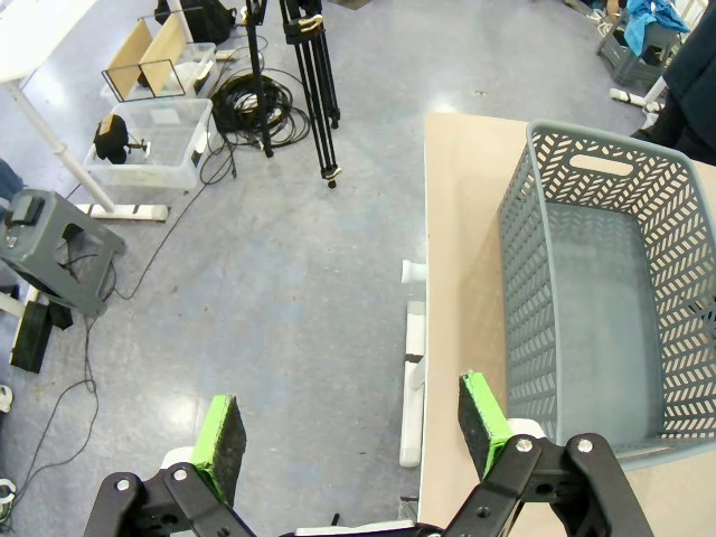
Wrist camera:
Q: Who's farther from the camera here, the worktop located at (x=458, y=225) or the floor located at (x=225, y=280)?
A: The floor.
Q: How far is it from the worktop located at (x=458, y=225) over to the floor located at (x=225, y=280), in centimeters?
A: 107.2 centimeters.
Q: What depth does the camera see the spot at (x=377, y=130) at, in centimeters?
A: 157.8 centimeters.
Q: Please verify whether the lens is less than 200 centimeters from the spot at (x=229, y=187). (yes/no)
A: Yes.
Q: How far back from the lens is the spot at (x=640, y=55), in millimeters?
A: 1547 millimeters.
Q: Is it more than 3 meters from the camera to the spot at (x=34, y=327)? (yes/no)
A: No.
